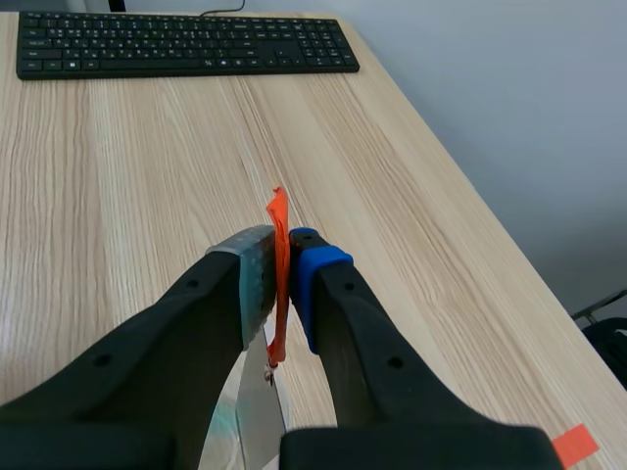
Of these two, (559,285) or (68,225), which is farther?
(559,285)

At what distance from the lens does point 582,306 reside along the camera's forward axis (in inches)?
35.15

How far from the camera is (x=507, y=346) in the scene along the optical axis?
1.123 feet

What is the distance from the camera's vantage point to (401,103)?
52.7 cm

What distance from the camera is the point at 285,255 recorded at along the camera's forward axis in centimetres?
11.8

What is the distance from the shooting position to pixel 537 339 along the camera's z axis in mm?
352

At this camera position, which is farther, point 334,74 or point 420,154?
point 334,74

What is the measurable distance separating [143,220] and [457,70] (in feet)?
1.777

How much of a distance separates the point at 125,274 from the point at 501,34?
0.602 m

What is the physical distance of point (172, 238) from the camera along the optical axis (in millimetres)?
342

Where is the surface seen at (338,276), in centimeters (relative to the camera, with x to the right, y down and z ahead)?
(0.5, 1.1, 9.5)

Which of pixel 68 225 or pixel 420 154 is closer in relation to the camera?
pixel 68 225

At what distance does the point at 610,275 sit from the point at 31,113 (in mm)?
1033

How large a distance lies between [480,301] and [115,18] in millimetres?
551

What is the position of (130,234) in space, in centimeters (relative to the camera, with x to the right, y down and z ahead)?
(-16.6, 0.1, 33.6)

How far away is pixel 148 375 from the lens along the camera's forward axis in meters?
0.066

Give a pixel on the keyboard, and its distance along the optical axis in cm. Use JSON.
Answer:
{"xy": [181, 44], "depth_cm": 48.5}

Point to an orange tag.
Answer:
(279, 236)

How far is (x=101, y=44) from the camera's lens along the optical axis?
1.495 feet
